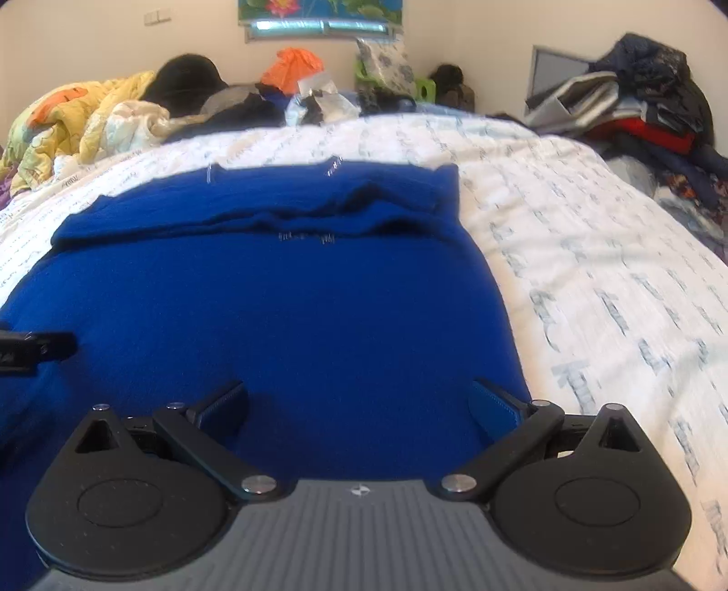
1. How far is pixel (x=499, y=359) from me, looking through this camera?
Roughly 15.9 cm.
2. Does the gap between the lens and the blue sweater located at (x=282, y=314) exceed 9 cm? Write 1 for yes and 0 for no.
1
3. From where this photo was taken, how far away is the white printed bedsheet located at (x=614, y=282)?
Roughly 22.5 cm.
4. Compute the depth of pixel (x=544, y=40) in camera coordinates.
Roughly 152.7 cm.
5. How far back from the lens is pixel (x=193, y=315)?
Roughly 18.7 cm.
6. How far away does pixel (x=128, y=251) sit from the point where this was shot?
Roughly 24.7 cm.
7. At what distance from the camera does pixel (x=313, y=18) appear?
Roughly 170.5 cm.
